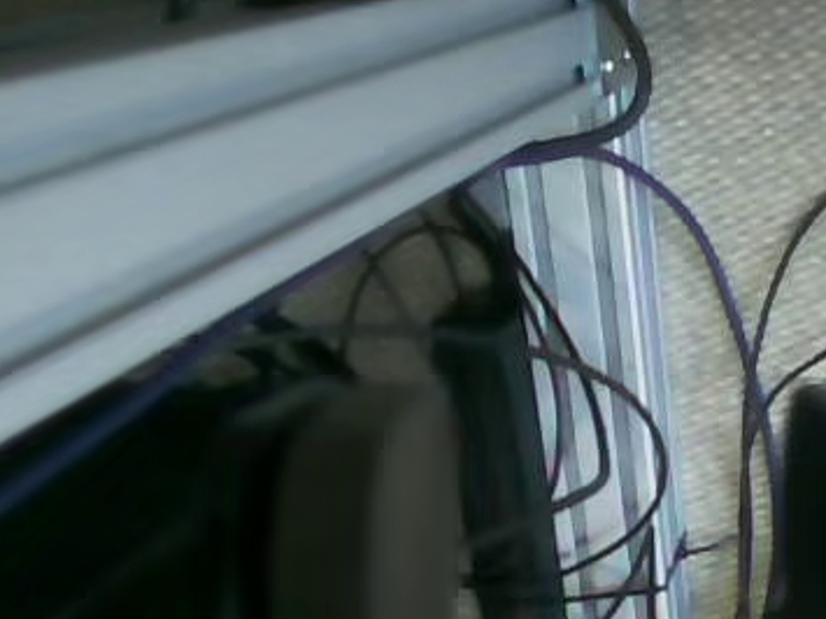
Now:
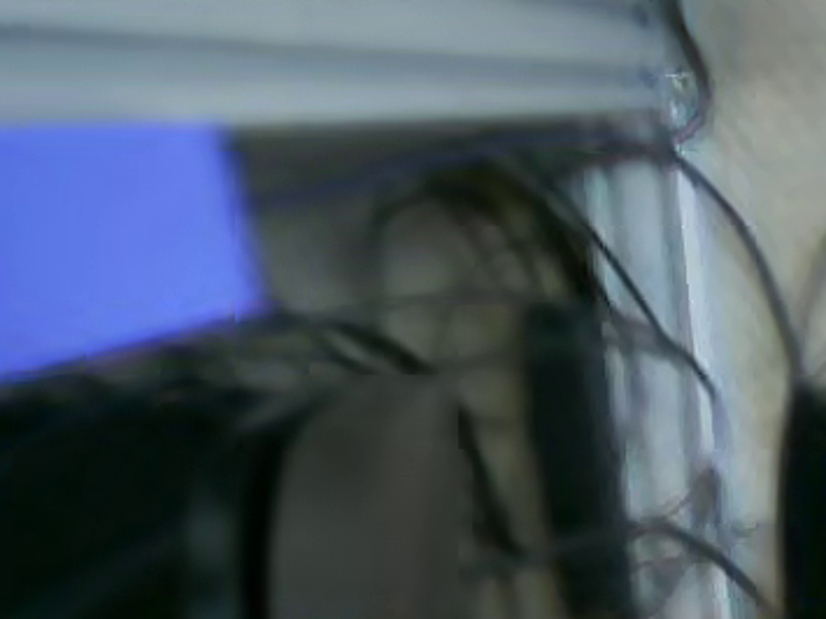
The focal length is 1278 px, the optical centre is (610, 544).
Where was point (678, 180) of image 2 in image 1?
[612, 176]
